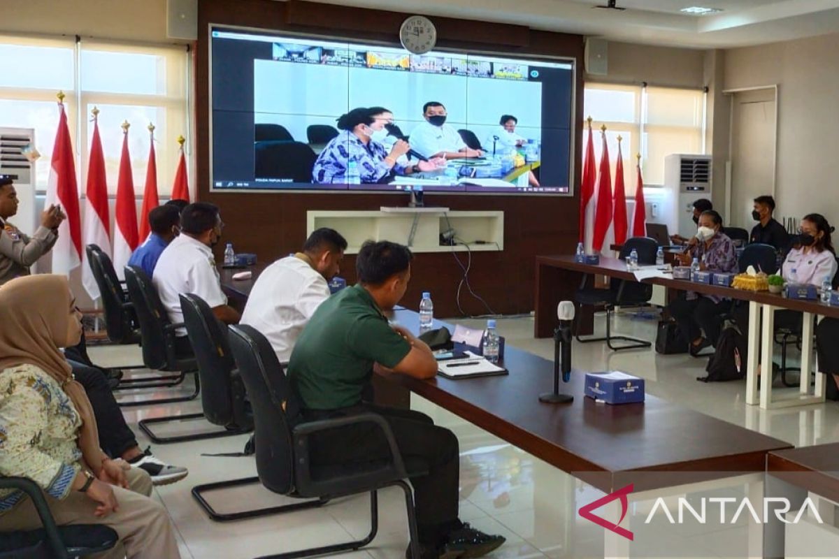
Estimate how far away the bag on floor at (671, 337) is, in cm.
677.7
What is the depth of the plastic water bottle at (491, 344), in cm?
337.5
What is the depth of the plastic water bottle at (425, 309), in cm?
405.9
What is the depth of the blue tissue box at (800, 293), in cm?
492.2
